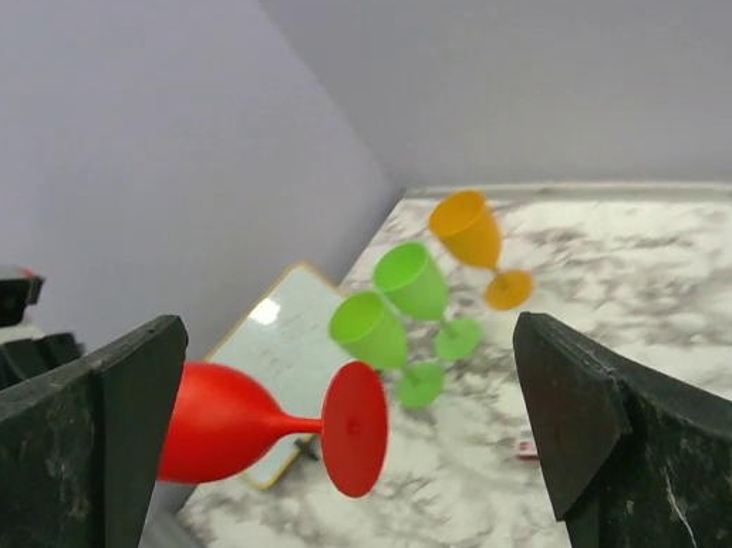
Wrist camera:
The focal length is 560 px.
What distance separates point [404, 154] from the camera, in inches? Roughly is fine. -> 43
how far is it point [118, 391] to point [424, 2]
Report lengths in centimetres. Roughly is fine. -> 78
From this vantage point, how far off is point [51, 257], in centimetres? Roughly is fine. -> 79
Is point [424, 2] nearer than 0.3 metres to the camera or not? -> no
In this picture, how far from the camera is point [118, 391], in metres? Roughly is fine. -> 0.11
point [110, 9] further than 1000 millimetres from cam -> no
